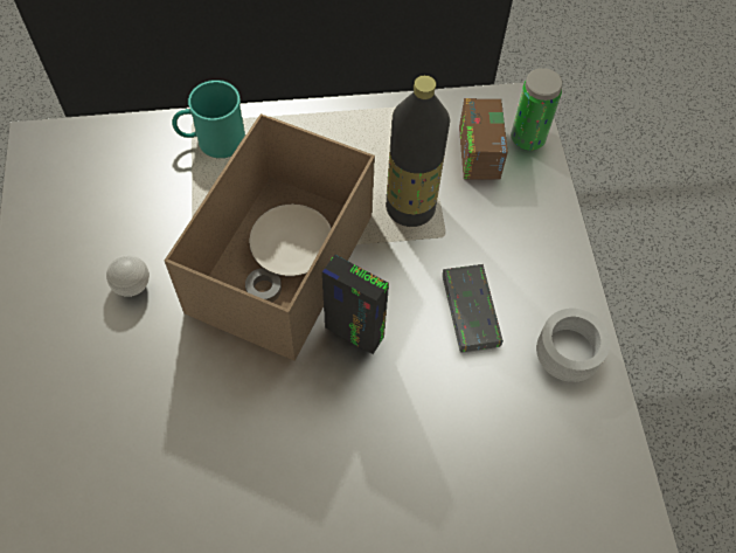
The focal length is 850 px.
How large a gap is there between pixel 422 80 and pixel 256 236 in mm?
394

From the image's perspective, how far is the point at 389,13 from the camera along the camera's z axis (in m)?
1.825

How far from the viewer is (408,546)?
1.202 meters

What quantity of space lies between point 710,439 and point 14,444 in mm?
1707

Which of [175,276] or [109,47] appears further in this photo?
[109,47]

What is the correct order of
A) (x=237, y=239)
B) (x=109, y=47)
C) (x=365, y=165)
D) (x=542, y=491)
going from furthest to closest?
(x=109, y=47)
(x=237, y=239)
(x=365, y=165)
(x=542, y=491)

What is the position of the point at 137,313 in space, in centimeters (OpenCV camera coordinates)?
(-37.1, 6.0, 137.0)

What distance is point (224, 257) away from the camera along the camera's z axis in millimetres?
1420

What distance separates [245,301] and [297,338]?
0.384 ft

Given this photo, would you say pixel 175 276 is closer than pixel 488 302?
Yes

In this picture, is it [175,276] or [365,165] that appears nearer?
[175,276]

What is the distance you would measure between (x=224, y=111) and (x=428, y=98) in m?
0.472

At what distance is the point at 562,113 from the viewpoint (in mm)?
2721

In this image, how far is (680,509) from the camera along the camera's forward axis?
211.6cm

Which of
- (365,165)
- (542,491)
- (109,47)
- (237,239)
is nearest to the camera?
(542,491)

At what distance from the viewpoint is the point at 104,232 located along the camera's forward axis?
4.736ft

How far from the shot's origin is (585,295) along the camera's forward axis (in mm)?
1404

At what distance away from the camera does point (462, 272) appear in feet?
4.571

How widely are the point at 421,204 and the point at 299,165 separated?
215mm

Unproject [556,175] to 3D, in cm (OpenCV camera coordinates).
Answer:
(33.7, -18.0, 152.0)

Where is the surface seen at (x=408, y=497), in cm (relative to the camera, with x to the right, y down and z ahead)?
(5.9, 32.1, 123.6)

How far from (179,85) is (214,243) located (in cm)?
71.1

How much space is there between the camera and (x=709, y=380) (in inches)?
89.96
